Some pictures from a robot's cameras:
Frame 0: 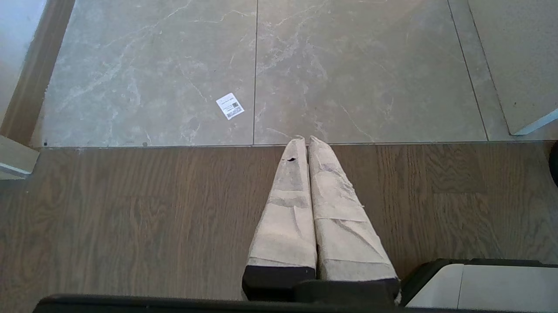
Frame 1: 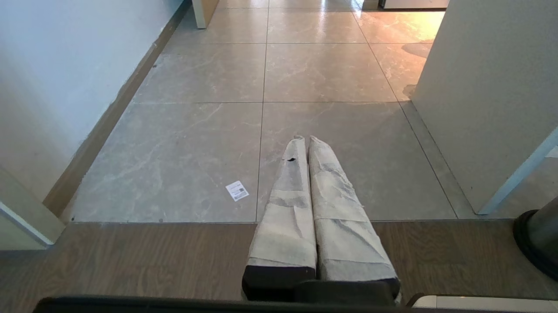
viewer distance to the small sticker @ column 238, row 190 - 93.9 cm.
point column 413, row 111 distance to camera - 123.7 cm.
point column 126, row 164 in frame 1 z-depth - 101.5 cm.
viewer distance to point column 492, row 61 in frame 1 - 79.0 cm.
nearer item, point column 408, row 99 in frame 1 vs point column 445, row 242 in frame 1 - Point column 445, row 242 in frame 1.
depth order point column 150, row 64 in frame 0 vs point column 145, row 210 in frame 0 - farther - Point column 150, row 64 in frame 0.
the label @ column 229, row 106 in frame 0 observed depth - 78.9 cm.
